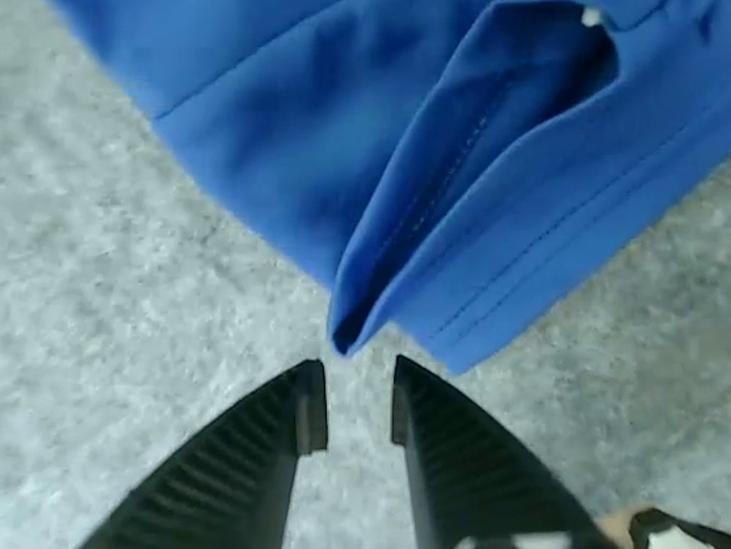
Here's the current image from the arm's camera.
Query: Could you work out the distance between the spot at (x=723, y=29) and the spot at (x=72, y=231)?
A: 24.2 inches
B: 6.8 inches
C: 12.9 inches
D: 45.6 inches
Result: B
Query: Could you work out the distance between the spot at (x=408, y=411) and the spot at (x=88, y=503)?
A: 5.6 inches
B: 7.8 inches
Result: A
Query: Could you work out the distance between the spot at (x=335, y=93) and the spot at (x=116, y=238)?
A: 4.1 inches
B: 2.0 inches
C: 2.9 inches
Result: C
Query: Which lies at the greater depth: the spot at (x=72, y=231) or the spot at (x=723, y=29)?
A: the spot at (x=72, y=231)
B: the spot at (x=723, y=29)
Result: A
